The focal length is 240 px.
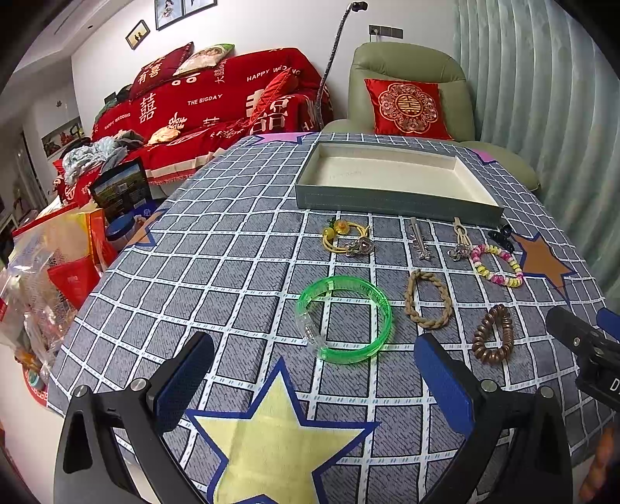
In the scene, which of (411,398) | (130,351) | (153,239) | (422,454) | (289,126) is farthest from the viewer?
(289,126)

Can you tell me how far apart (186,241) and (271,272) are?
0.134 m

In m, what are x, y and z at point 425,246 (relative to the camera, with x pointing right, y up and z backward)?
(0.122, 0.020, -0.241)

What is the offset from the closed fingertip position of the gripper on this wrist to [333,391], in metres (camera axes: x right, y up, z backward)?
(0.014, -0.052, -0.017)

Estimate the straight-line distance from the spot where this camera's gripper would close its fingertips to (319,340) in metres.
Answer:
0.040

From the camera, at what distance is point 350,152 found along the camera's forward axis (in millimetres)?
433

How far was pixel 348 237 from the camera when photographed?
262 mm

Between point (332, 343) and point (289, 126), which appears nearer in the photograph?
point (332, 343)

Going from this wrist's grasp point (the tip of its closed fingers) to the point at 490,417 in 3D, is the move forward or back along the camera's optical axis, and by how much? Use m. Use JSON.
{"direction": "back", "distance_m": 0.084}

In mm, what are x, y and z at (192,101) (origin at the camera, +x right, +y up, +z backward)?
(-924, 1253, -1342)

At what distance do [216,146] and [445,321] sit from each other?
4.034 ft

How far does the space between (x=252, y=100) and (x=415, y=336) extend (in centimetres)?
171.2

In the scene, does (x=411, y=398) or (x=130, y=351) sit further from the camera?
(x=130, y=351)

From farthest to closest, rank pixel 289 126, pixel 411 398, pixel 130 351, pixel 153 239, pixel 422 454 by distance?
1. pixel 289 126
2. pixel 153 239
3. pixel 130 351
4. pixel 411 398
5. pixel 422 454

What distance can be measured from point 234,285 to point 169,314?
7.2 centimetres

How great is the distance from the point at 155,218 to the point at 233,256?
0.193m

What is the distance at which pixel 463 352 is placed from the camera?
0.156m

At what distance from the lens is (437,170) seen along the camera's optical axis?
402mm

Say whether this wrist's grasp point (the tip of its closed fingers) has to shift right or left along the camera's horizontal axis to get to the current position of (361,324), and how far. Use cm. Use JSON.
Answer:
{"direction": "right", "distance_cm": 3.9}

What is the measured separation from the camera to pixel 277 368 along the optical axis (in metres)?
0.162

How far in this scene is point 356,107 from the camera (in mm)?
1114

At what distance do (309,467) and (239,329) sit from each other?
0.121 meters

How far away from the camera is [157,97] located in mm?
1318

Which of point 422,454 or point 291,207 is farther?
point 291,207

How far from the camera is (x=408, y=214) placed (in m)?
0.285

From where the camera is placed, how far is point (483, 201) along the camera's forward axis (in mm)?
300

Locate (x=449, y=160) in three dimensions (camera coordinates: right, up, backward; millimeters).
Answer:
(278, 213, -397)
